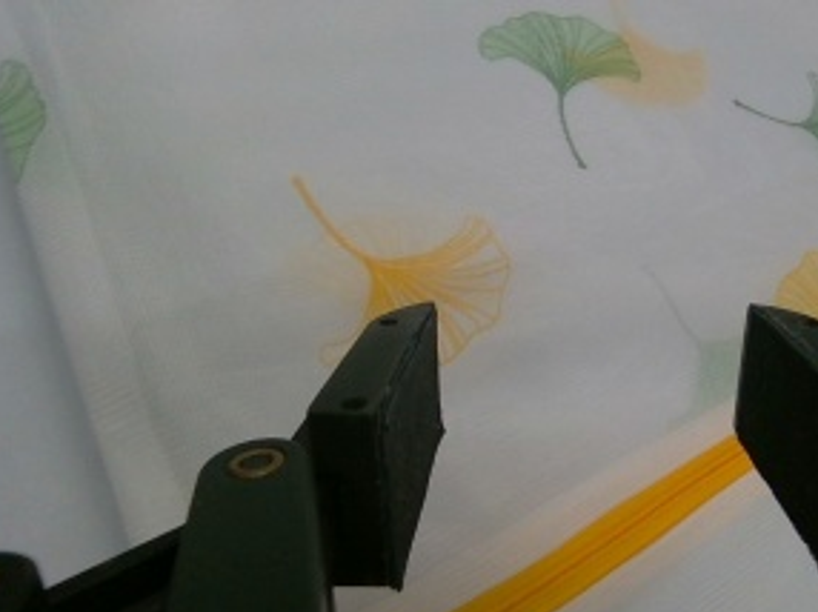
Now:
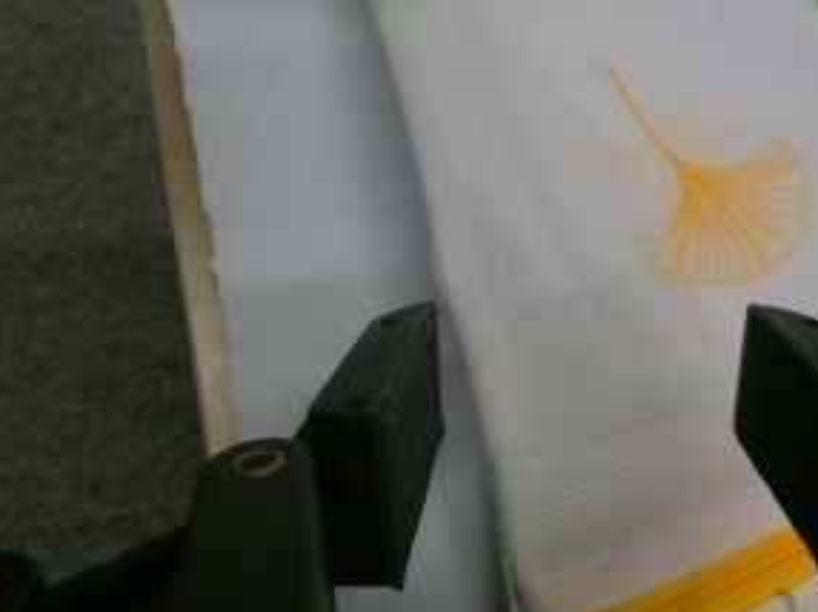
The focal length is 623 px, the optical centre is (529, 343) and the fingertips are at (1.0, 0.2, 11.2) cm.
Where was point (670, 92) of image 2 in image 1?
[367, 188]
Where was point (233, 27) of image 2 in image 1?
out of view
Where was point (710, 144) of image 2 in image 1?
[402, 235]
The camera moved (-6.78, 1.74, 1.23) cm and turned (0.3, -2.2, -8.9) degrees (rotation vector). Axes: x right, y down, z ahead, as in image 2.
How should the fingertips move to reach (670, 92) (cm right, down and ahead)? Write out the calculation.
Match in image 1: (367, 188)
Lens distortion: small
Without the rotation = (367, 188) rotated by (-0.3, 2.2, 8.9) degrees = (418, 172)
Parallax in x = 418 − 670 = -252 px
Pixels from centre = 418 − 529 = -111 px
Depth = (focal length × move right − pixels from centre × move ahead) / parallax = (623 × (-6.78) − (-111) × 1.23) / (-252) = (-4223.94 − (-136.53)) / (-252) = -4087.41 / (-252) = 16.2 cm
Right of the camera = (x − centre x) × depth / focal length = (670 − 529) × 16.2 / 623 = 3.7 cm
Down from the camera = (y − centre y) × depth / focal length = (92 − 343) × 16.2 / 623 = -6.5 cm
From the fingertips = (right, down, depth) − fingertips = (3.7, -6.5, 16.2) − (1.0, 0.2, 11.2) = (2.7, -6.7, 5.0) cm
Is that point where the fingertips would close? no
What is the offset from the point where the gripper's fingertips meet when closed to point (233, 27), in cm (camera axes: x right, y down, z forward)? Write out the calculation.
Match in image 1: out of view, so can't triangulate
Depth by eye ≈ 13.1 cm
Right of the camera = (x − centre x) × depth / focal length = (233 − 529) × 13.1 / 623 = -6.2 cm
Down from the camera = (y − centre y) × depth / focal length = (27 − 343) × 13.1 / 623 = -6.6 cm
From the fingertips = (right, down, depth) − fingertips = (-6.2, -6.6, 13.1) − (1.0, 0.2, 11.2) = (-7.2, -6.8, 1.9) cm
Is that point where the fingertips would close? no
